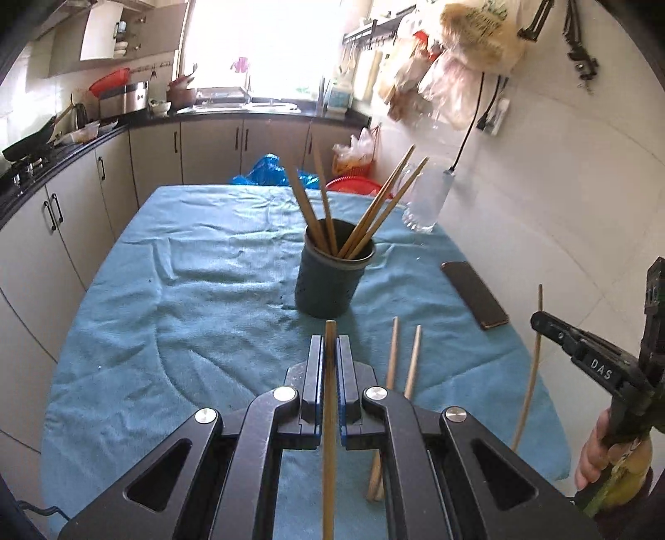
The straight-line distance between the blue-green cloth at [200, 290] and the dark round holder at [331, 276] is 17.8 cm.
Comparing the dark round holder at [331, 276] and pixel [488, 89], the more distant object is pixel [488, 89].
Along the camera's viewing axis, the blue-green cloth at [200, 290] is 30.8 cm out.
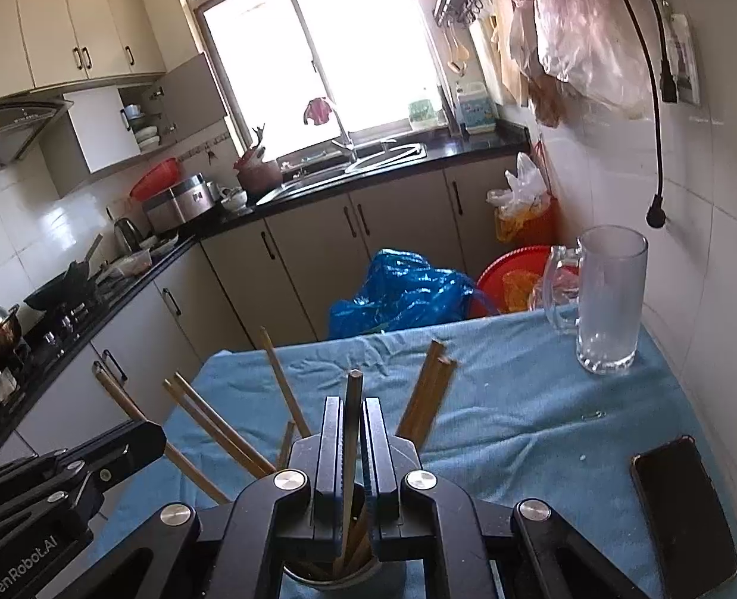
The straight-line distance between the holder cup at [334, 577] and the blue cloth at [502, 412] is 25.2 cm.
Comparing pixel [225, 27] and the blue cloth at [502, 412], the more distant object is pixel [225, 27].
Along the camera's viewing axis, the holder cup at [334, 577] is 17.7 cm out.
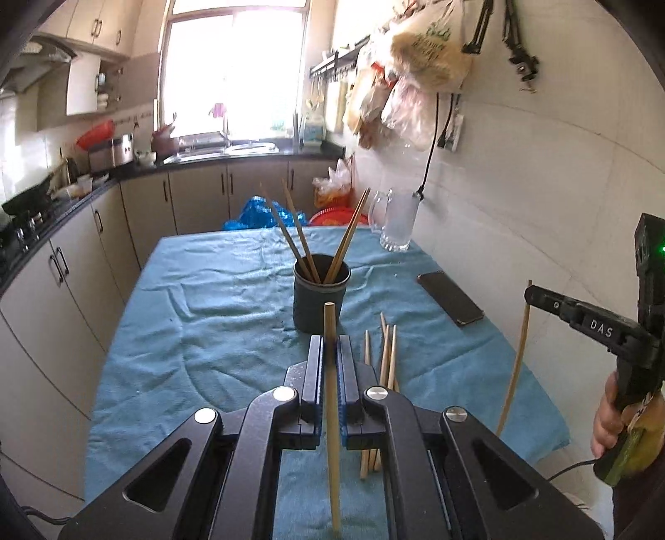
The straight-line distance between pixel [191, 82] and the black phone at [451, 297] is 221.2 cm.
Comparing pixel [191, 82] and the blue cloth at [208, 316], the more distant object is pixel [191, 82].
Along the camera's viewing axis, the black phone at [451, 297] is 49.3 cm out.
